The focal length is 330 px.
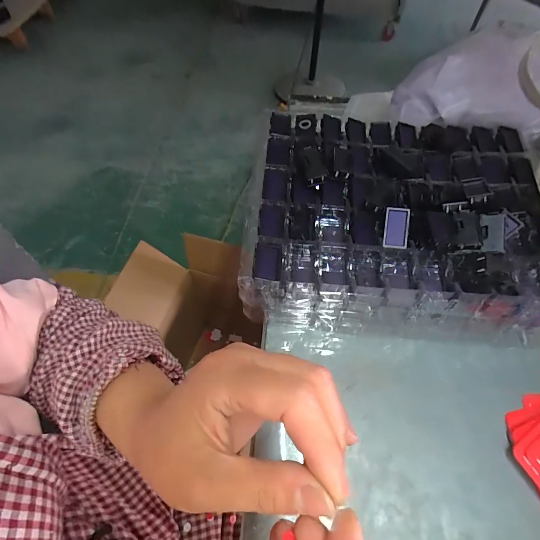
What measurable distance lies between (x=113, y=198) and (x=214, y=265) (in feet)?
3.399

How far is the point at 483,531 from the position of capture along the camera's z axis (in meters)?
0.265

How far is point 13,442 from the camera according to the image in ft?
0.654

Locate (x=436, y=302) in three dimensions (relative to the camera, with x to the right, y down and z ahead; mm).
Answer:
(162, 33, 320)

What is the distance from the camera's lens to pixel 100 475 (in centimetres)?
36.8

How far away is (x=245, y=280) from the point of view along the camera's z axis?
1.036 ft

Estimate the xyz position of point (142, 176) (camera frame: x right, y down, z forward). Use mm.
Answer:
(-646, -465, 1703)

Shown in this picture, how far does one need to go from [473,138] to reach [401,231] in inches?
8.03

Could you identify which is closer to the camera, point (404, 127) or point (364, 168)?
point (364, 168)

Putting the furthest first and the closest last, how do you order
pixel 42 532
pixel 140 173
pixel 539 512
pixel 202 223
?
pixel 140 173 → pixel 202 223 → pixel 539 512 → pixel 42 532

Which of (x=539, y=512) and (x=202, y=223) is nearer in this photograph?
(x=539, y=512)

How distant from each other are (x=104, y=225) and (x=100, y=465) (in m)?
1.382

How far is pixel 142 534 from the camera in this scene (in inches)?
12.91

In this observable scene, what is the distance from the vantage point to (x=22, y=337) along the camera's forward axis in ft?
0.820

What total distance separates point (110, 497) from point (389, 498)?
29.2 centimetres

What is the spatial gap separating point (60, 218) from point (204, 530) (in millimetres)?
1665

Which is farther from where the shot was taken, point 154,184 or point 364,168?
point 154,184

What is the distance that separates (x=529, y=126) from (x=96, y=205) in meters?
1.676

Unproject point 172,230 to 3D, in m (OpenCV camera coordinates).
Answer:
(-0.406, -0.159, 1.390)

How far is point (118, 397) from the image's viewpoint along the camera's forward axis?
8.17 inches

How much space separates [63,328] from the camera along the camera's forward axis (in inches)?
10.71

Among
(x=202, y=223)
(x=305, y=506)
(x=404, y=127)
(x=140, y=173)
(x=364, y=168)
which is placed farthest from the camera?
(x=140, y=173)

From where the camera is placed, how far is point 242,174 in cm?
170.3
